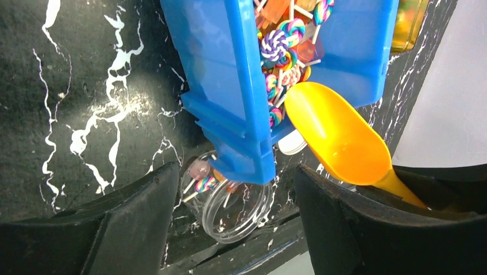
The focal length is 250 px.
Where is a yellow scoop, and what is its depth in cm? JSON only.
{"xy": [349, 148], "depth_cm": 25.3}
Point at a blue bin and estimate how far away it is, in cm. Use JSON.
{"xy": [210, 24], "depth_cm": 14.4}
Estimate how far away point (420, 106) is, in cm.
65.6
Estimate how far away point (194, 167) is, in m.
0.265
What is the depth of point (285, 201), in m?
0.426
